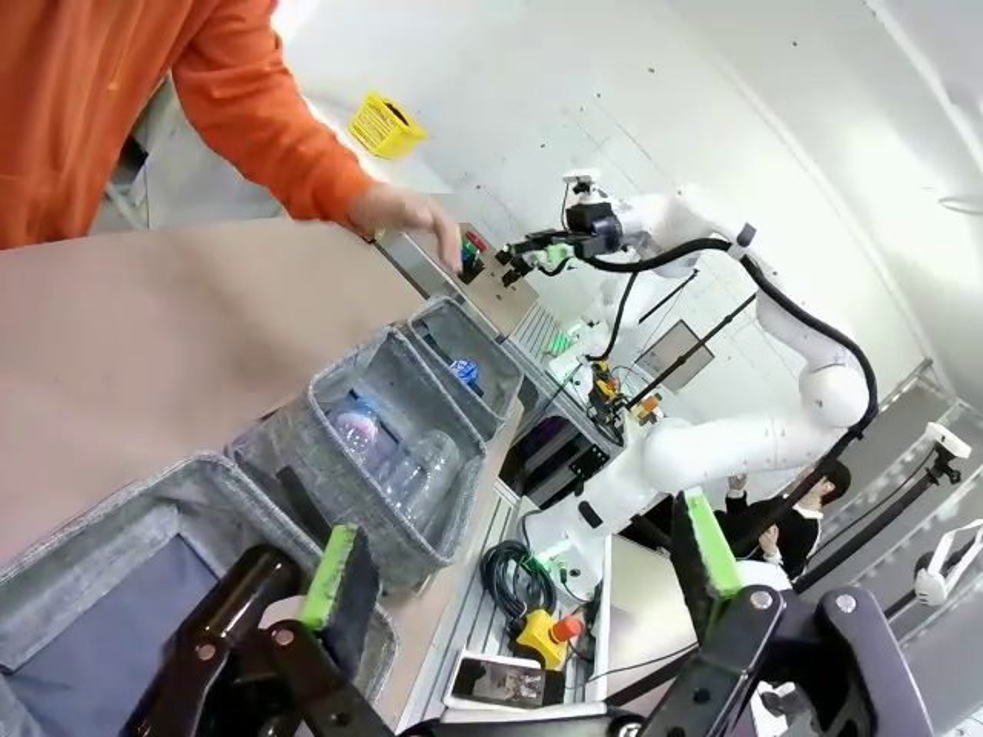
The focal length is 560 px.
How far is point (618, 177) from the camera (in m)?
3.241
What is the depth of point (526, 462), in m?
2.507
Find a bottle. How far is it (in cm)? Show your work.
Location: (357, 423)
Edge pixels: (344, 409), (375, 439)
Span in the image = √((375 − 344)² + (439 − 409)²) = 43 px
Physical span ≈ 5.5 cm
Distance = focal length × physical span ÷ span in the image = 560 × 5.5 ÷ 43 = 71.6 cm
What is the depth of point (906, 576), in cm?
217.4
